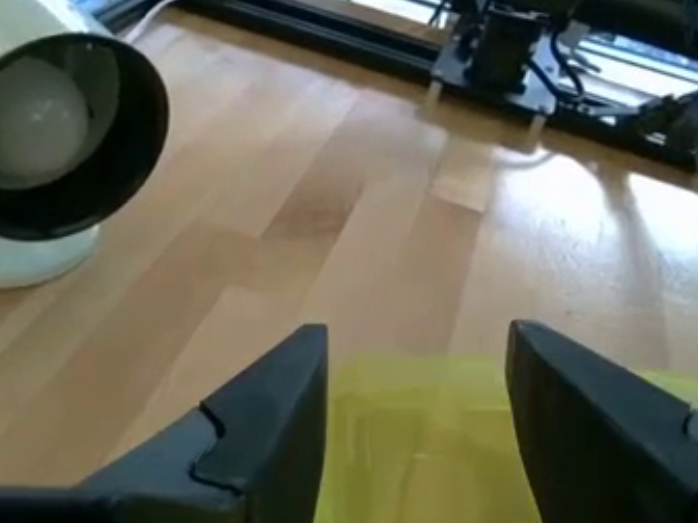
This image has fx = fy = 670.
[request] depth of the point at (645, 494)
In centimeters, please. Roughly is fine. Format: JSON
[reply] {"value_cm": 7}
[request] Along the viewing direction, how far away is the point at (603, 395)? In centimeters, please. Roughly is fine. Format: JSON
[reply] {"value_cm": 8}
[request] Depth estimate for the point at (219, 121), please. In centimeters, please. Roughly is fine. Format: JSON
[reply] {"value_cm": 56}
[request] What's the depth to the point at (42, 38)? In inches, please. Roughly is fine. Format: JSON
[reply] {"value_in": 11}
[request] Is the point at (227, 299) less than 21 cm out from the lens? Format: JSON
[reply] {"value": false}
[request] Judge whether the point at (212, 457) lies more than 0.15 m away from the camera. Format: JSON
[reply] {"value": false}
